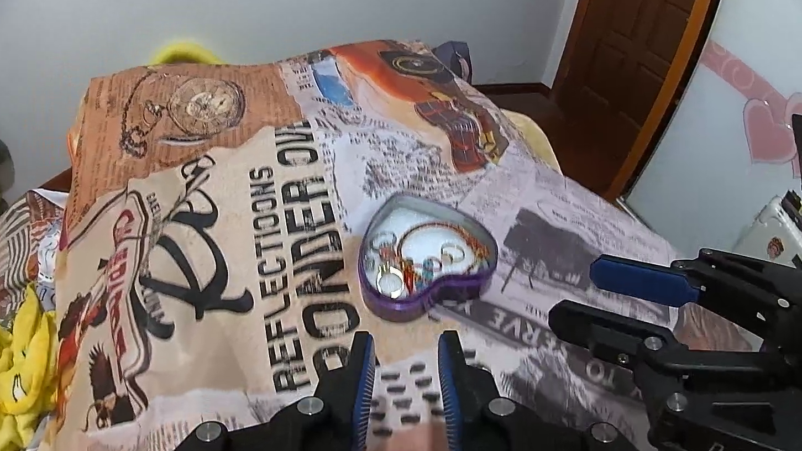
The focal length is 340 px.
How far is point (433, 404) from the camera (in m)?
0.20
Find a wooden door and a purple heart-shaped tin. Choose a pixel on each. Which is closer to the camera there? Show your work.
Wooden door: pixel (639, 38), depth ≈ 120.0 cm
Purple heart-shaped tin: pixel (465, 290), depth ≈ 24.5 cm
Compare the depths: 24.5 < 120.0
Closer to the camera: purple heart-shaped tin
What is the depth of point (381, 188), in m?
0.31
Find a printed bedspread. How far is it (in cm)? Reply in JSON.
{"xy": [214, 287], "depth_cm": 22.5}
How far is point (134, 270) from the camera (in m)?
0.23
